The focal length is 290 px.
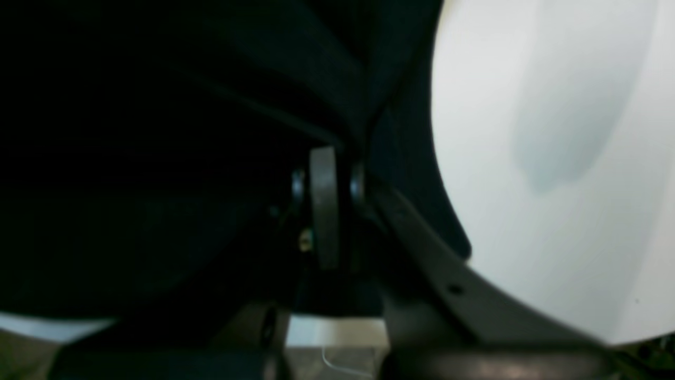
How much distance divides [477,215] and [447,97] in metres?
0.06

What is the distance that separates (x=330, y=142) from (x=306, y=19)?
0.05 metres

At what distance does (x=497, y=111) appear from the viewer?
14.0 centimetres

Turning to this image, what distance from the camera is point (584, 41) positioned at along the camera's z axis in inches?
5.82

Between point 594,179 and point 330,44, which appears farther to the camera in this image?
point 594,179

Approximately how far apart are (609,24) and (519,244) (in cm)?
12.7

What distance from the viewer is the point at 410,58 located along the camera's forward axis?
0.389 feet

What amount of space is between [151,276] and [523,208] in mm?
176

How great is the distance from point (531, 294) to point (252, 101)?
6.95 inches

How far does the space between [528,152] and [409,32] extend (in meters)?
0.09

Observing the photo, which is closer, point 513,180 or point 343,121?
point 343,121

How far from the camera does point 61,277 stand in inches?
4.17

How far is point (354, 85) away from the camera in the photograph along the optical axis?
11.6 centimetres

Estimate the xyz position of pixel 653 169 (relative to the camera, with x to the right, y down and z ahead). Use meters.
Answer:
(0.194, -0.013, 0.175)

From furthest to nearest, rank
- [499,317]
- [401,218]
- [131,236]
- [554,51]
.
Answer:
[554,51], [131,236], [401,218], [499,317]

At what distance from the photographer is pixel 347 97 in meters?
0.12

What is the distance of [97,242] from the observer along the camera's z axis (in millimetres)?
108

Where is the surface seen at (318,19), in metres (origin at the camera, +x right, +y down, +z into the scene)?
(-0.008, -0.066, 0.111)

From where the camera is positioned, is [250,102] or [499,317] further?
[250,102]

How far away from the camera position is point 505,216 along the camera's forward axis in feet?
0.49

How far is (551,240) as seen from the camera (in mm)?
160

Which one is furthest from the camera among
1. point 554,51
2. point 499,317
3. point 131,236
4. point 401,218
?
point 554,51

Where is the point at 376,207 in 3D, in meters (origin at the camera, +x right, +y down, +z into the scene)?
(0.011, 0.005, 0.086)
